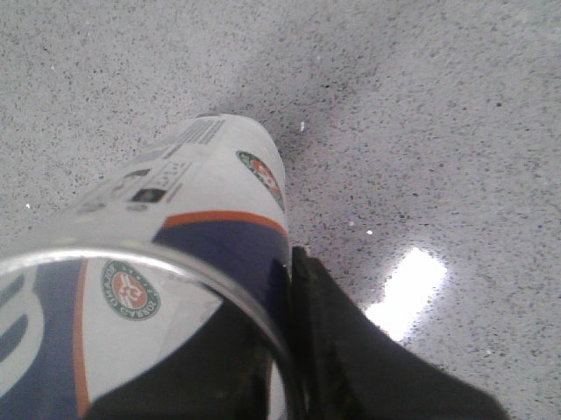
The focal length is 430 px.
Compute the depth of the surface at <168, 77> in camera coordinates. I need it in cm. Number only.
33.3
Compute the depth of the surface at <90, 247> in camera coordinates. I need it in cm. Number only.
8.4
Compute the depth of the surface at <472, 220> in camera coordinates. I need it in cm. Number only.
28.7
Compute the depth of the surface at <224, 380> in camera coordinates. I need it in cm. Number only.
6.3
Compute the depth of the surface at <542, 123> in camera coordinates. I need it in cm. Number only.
29.0
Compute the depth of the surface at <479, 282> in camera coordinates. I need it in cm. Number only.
28.1
